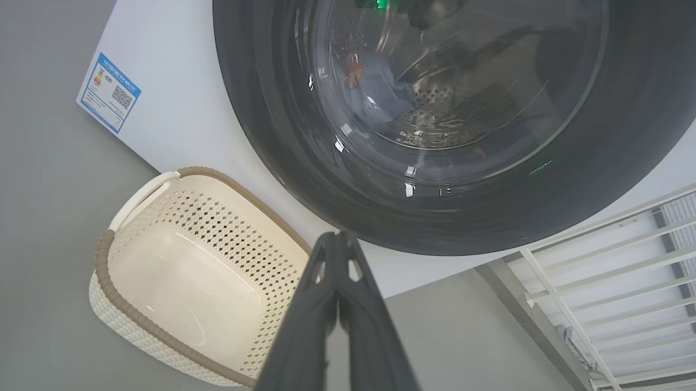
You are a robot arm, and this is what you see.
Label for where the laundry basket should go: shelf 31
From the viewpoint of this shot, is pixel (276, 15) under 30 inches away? Yes
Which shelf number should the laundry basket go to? Shelf 31
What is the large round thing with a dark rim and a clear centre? It is the door of a front-loading washing machine.
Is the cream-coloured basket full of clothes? No, it's empty.
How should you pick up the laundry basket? Grip it by its rim or handle.
